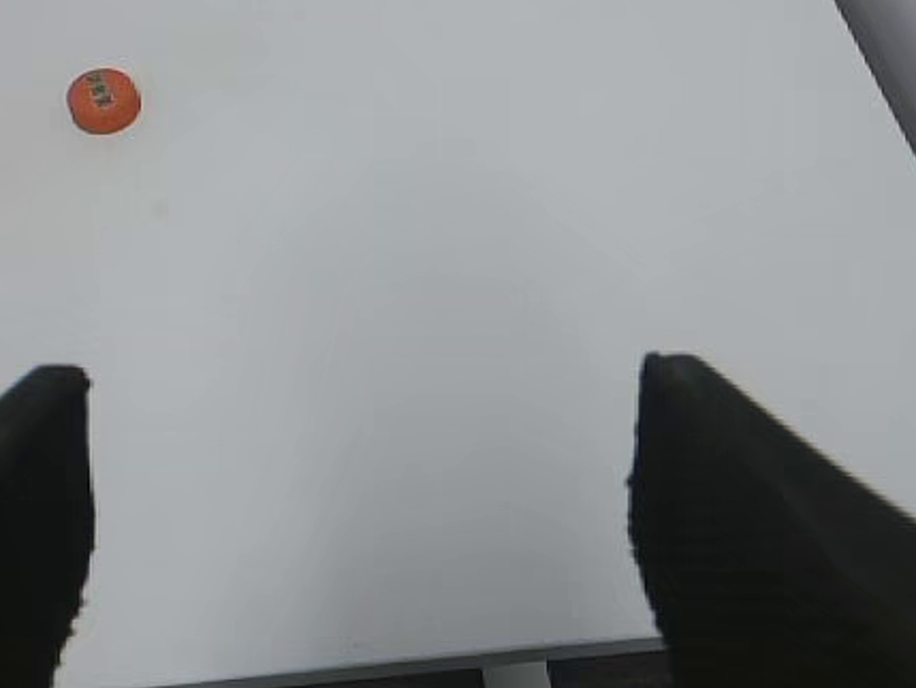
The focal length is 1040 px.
Prompt: Depth estimate for the orange cap, please. [centimeters] Leave out the unit.
Response: 45.5

Prompt: Is the orange cap small enough across to fit a 5.8 cm opening?
Response: Yep

